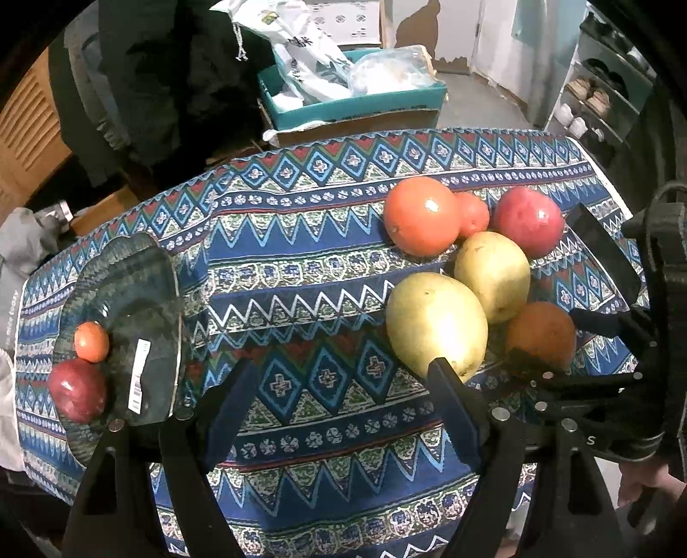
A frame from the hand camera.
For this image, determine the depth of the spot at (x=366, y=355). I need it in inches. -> 7.4
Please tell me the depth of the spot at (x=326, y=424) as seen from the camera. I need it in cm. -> 16.0
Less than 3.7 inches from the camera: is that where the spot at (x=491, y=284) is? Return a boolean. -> false
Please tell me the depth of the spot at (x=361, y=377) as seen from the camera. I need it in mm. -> 179
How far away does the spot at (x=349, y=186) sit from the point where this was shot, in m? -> 0.254
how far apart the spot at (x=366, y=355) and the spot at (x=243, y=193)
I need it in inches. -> 7.1
